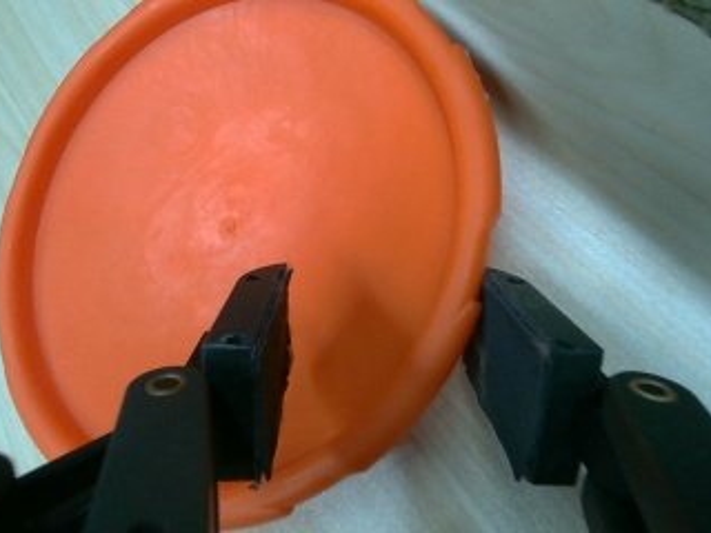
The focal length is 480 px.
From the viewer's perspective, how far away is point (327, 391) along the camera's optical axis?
10.5 cm

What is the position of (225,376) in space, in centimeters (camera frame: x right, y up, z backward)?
(-1.9, -1.6, -6.8)

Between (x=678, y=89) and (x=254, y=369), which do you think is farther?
(x=678, y=89)

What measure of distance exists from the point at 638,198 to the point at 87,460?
0.381ft

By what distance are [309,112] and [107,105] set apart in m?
0.071

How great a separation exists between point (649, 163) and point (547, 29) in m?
0.042

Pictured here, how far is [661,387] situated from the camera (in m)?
0.066

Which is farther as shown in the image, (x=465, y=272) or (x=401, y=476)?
(x=401, y=476)

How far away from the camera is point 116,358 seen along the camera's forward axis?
132 mm

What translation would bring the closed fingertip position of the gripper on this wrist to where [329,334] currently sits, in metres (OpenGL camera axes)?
(-0.009, -0.007, -0.001)

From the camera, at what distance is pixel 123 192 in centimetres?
14.3

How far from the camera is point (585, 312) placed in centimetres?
10.8

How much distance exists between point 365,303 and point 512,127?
5.7cm

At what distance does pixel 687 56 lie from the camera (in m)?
0.111

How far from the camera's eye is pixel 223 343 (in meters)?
0.068

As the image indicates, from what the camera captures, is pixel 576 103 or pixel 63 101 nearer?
pixel 576 103

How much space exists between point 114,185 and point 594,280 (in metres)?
0.134

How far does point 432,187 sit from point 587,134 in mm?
48

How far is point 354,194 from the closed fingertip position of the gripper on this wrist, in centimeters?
2.7

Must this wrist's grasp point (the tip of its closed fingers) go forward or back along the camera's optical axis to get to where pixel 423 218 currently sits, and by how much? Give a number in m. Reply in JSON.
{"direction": "back", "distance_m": 0.020}

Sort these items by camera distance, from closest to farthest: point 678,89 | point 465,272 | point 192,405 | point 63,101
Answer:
point 192,405, point 465,272, point 678,89, point 63,101

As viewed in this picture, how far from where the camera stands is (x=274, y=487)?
8.9cm

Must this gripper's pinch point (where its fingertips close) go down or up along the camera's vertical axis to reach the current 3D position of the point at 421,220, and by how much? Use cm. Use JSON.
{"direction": "up", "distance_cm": 1.7}

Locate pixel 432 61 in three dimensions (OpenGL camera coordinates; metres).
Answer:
(0.014, 0.038, -0.091)

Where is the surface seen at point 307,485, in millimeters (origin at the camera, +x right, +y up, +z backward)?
(-9, -41, -89)

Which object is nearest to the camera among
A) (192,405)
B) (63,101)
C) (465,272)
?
(192,405)

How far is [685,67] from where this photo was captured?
0.111 meters
